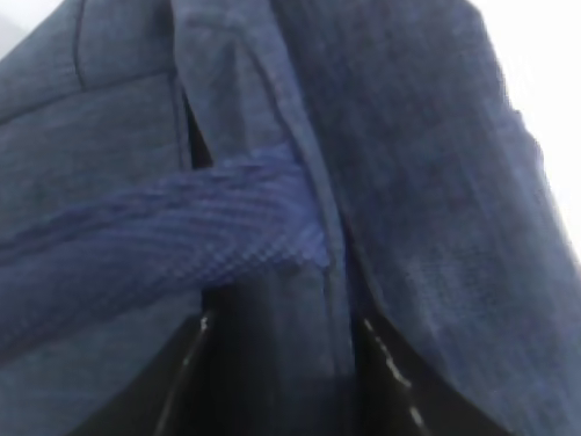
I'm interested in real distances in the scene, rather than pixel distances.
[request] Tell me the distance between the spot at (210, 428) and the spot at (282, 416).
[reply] 1.4 centimetres.
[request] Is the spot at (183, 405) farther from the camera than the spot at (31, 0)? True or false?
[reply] False.
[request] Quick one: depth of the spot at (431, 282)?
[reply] 11.7 centimetres.
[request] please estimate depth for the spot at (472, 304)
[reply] 11.7 centimetres.
